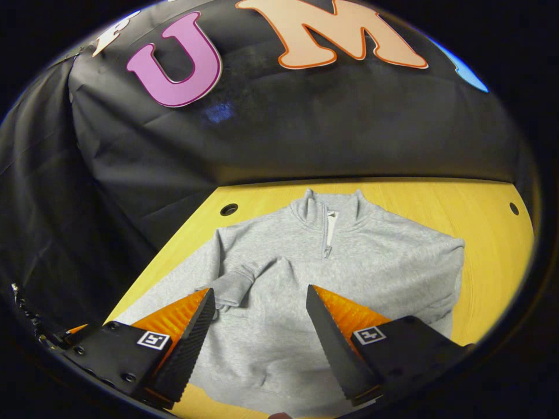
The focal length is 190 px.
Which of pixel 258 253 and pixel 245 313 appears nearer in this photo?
pixel 245 313

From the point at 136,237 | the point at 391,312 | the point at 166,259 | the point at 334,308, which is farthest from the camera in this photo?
the point at 136,237

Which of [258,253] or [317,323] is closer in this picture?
[317,323]

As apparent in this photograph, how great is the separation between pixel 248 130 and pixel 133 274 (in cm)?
89.7

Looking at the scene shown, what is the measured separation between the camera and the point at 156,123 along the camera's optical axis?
391 mm

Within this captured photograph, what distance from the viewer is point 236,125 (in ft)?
1.351

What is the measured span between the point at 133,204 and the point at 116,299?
0.532m

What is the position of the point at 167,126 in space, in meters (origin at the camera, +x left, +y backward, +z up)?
(0.300, -0.403, 0.266)

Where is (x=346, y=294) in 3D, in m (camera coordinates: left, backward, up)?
(-0.093, -0.218, -0.129)

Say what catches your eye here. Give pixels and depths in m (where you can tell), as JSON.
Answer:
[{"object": "grey zip-neck sweatshirt", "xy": [352, 262], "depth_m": 0.264}, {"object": "yellow table", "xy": [485, 256]}]

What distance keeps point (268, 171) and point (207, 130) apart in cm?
21.3

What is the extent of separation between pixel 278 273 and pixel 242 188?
0.389 meters

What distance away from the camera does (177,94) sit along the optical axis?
1.096 feet

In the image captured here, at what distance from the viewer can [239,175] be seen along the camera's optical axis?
0.546 meters

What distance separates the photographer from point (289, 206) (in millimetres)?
415

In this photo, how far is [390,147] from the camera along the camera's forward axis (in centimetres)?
36.1

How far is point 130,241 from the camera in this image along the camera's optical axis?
610mm

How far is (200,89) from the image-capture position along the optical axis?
1.075ft
